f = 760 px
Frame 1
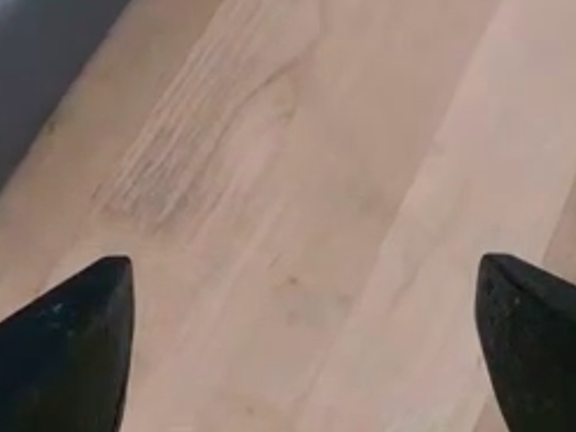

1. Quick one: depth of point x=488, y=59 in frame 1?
The depth at point x=488, y=59 in frame 1 is 26.9 cm.
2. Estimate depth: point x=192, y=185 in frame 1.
Seen from the camera, point x=192, y=185 in frame 1 lies at a depth of 25.8 cm.
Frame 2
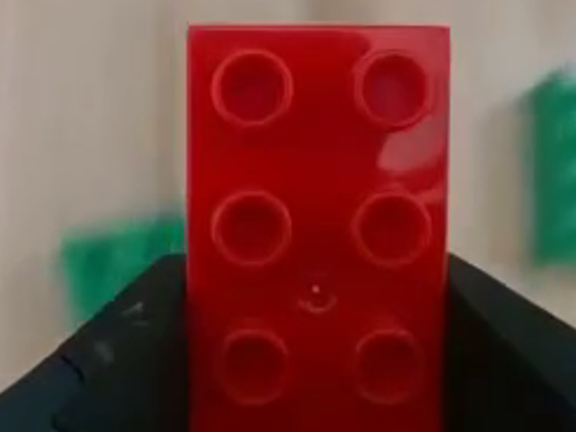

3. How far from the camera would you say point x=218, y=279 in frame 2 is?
From where the picture was taken, point x=218, y=279 in frame 2 is about 8.7 cm away.
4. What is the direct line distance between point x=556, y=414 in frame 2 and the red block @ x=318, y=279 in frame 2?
In the real scene, point x=556, y=414 in frame 2 and the red block @ x=318, y=279 in frame 2 are separated by 3.1 cm, point to point.
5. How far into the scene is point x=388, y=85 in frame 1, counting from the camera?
The distance between the lens and point x=388, y=85 in frame 1 is 26.7 cm.
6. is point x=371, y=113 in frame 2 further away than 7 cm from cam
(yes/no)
yes
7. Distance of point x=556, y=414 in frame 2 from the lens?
Point x=556, y=414 in frame 2 sits 6.7 cm from the camera.
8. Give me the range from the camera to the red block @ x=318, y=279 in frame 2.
The red block @ x=318, y=279 in frame 2 is at a depth of 8.9 cm.
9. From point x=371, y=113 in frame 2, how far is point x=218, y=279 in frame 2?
The straight-line distance between point x=371, y=113 in frame 2 and point x=218, y=279 in frame 2 is 2.6 cm.
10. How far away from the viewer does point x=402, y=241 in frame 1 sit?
The distance from the camera to point x=402, y=241 in frame 1 is 24.8 cm.
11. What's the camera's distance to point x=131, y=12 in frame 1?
The depth of point x=131, y=12 in frame 1 is 28.4 cm.
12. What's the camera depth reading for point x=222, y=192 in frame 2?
The depth of point x=222, y=192 in frame 2 is 8.6 cm.
